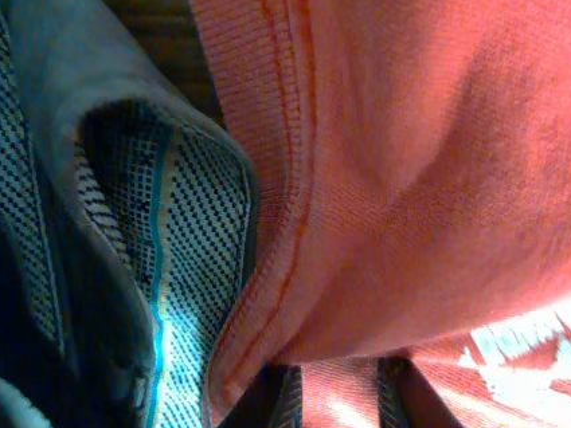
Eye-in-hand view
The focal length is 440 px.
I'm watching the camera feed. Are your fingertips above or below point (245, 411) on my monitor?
above
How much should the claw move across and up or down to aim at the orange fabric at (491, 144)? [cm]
2.8cm right, 4.8cm up
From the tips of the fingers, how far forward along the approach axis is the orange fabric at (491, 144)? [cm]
0.6cm
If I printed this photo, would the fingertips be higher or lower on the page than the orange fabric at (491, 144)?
lower
